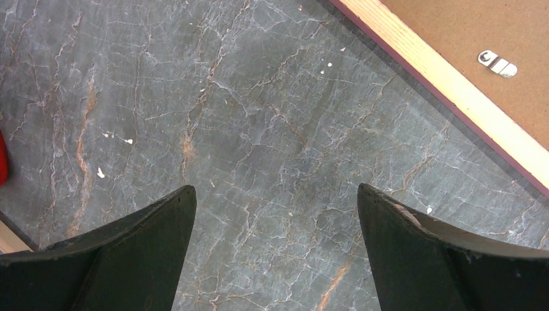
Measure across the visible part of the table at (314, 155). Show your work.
Actual span ≈ 43.3 cm
Edge pixels: (10, 155), (498, 155)
Span in the image = 498 − 10 = 488 px
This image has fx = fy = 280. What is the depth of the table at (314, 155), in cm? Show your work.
Distance from the camera = focal length × actual span ÷ span in the image = 280 × 43.3 ÷ 488 = 24.8 cm
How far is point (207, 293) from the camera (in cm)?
26.7
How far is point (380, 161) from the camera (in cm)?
21.1
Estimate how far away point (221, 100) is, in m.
0.23
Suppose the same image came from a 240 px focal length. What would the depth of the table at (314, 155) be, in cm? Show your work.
Distance from the camera = focal length × actual span ÷ span in the image = 240 × 43.3 ÷ 488 = 21.3 cm
